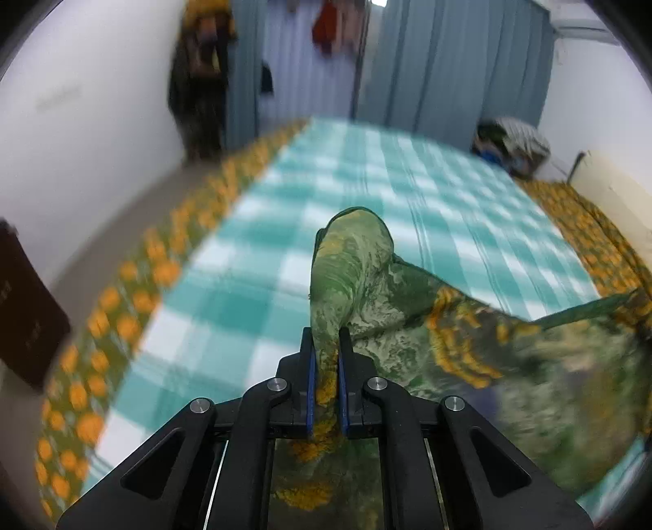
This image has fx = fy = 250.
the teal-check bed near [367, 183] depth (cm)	68.5
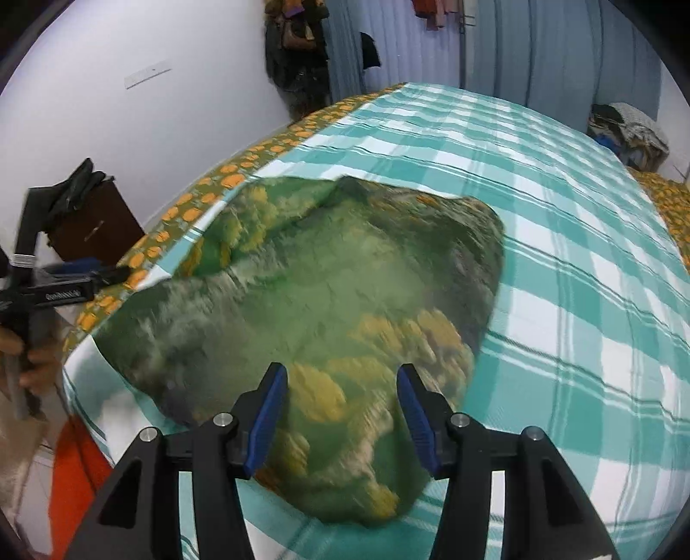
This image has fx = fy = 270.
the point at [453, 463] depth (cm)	6.0
